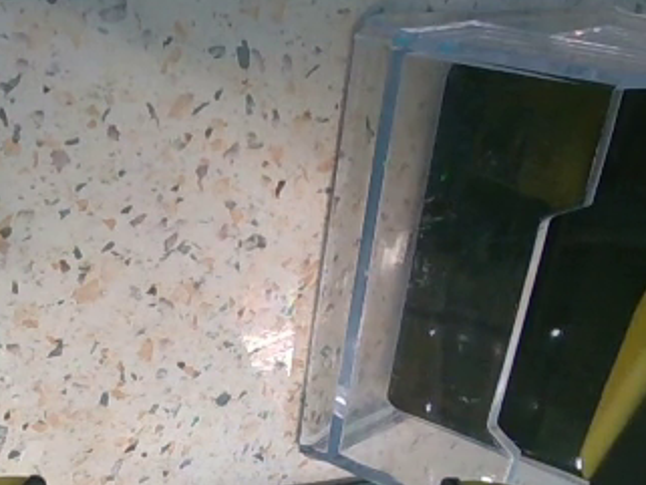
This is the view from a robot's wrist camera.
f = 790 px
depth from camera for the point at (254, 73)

approximately 14.1 cm

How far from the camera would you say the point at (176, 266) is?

approximately 14.5 cm

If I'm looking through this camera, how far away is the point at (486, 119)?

approximately 15.6 cm

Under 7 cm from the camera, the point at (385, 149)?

no

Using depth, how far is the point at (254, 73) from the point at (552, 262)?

approximately 6.8 cm

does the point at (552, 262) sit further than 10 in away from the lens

no

